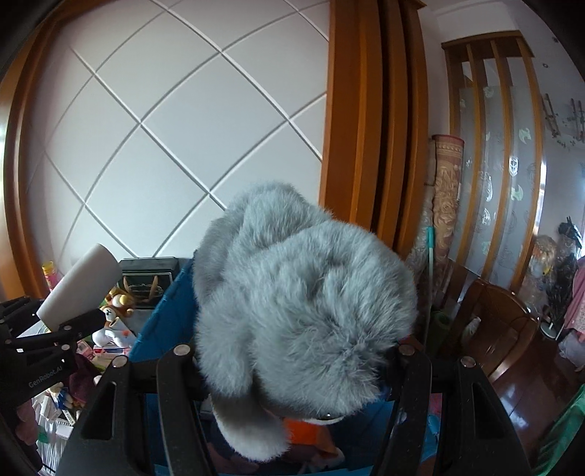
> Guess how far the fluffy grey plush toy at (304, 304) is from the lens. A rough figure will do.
8 centimeters.
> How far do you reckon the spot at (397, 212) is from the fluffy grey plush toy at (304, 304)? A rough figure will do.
95 centimeters.
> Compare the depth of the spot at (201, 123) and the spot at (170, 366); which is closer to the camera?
The spot at (170, 366).
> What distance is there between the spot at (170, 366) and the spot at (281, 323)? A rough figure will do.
4 centimeters.
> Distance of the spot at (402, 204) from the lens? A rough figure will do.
93 centimeters.
